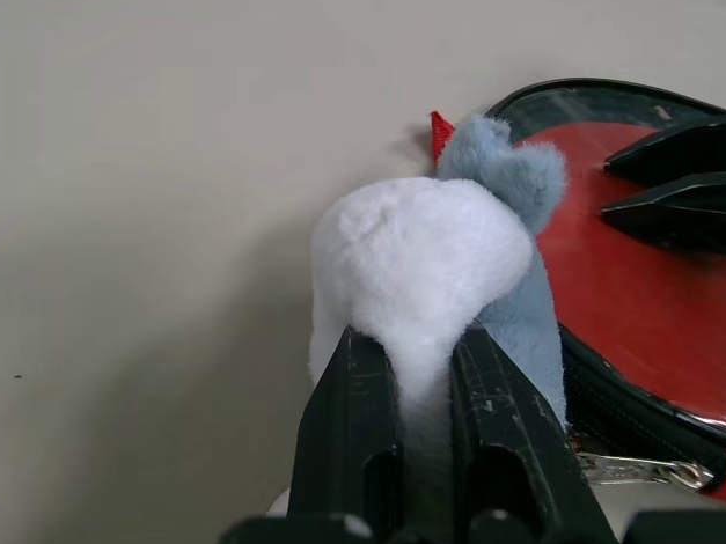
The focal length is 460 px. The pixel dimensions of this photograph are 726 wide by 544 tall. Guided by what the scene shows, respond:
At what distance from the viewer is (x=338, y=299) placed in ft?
0.273

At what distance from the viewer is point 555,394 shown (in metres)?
0.097

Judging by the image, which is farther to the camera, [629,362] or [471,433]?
[629,362]

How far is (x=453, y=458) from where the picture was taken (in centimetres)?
6.9

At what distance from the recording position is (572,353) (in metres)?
0.127

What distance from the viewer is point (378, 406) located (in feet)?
0.210

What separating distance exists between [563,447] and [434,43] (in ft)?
0.720

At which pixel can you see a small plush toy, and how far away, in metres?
[434, 264], 0.079 metres

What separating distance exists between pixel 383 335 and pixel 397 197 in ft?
0.100

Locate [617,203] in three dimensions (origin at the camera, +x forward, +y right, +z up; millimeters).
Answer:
(162, 91, 25)

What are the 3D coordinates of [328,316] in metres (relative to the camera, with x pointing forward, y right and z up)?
(0.088, -0.007, -0.009)

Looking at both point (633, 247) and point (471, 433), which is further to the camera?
point (633, 247)

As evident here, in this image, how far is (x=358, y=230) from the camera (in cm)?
8.6

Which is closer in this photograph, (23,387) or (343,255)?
(343,255)

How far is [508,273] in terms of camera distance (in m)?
0.089

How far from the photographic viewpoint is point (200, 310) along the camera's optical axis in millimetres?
140

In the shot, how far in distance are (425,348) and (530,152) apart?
0.053 m

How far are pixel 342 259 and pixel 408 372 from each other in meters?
0.024
